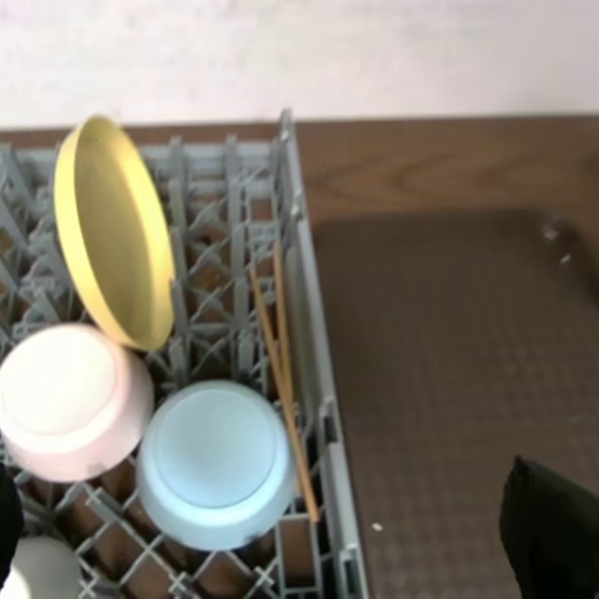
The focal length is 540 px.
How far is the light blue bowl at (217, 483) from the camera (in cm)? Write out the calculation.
Actual size: about 11.1 cm
Edges: (215, 381), (215, 549)
Size in the image = 549 - 381 = 168 px
Distance from the camera = focal length * actual size / size in the image = 540 * 11.1 / 168 = 35.7 cm
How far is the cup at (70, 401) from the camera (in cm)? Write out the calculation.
Actual size: about 10.4 cm
Edges: (25, 467), (112, 341)
Size in the image = sqrt((112 - 25)^2 + (467 - 341)^2) = 153 px
Distance from the camera = focal length * actual size / size in the image = 540 * 10.4 / 153 = 36.7 cm
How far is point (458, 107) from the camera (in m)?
0.658
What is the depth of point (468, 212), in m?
0.586
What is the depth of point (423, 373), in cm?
49.1
